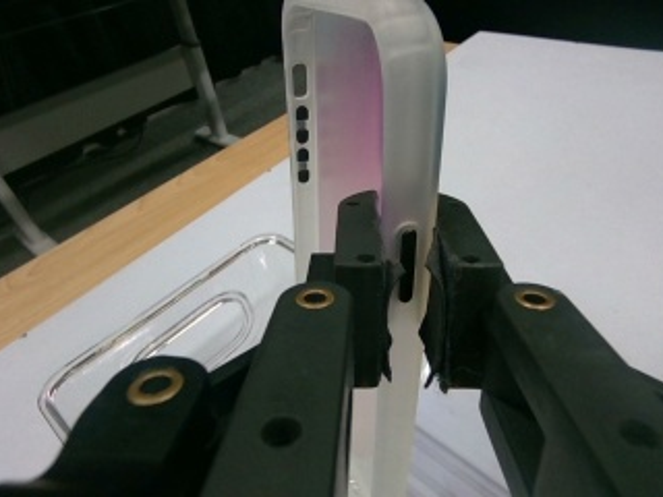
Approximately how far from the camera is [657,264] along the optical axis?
24.5 centimetres

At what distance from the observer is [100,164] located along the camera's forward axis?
183.4 cm

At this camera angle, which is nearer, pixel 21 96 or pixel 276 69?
pixel 21 96

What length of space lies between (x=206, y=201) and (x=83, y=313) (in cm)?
13.6

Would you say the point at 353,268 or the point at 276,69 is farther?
the point at 276,69

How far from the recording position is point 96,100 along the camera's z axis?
153.5 centimetres

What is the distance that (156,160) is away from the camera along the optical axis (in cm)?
181.8

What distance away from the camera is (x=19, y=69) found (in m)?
1.466

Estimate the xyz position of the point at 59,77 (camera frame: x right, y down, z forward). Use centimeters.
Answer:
(-88.9, -56.1, 154.4)

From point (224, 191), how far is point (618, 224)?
299 millimetres

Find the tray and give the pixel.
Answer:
(139,342)

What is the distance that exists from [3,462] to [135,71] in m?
1.634

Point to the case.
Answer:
[365,135]

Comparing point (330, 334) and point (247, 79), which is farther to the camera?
point (247, 79)

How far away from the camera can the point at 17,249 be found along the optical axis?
1.499m

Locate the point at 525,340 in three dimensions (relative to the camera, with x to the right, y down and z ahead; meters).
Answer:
(0.029, 0.014, 0.065)

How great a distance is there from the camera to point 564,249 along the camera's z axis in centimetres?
26.4

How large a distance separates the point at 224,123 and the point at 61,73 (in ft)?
2.008

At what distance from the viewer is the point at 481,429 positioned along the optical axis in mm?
189
